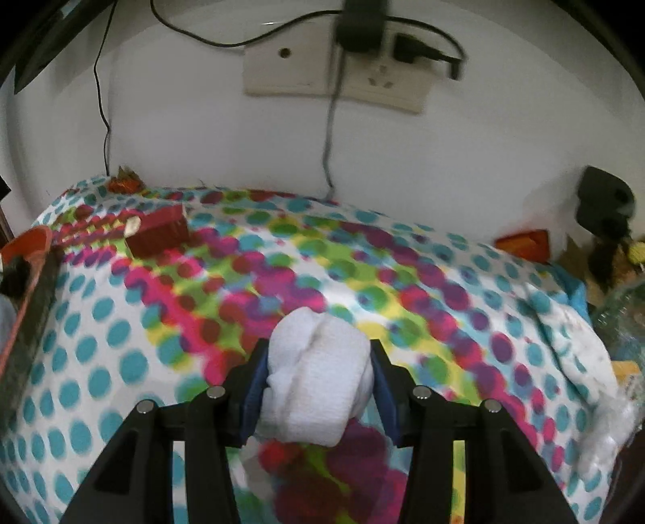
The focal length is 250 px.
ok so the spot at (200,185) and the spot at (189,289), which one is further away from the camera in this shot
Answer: the spot at (200,185)
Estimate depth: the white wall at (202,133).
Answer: around 230 mm
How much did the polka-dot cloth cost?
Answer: I can't tell what the cloth cost from a photo.
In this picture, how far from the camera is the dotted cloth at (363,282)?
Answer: around 189 mm
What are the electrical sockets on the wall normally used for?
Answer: They are used to plug in electrical devices so they can get power.
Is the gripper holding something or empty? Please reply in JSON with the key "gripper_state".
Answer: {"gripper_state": "holding something"}
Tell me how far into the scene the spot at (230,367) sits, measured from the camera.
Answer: around 136 mm
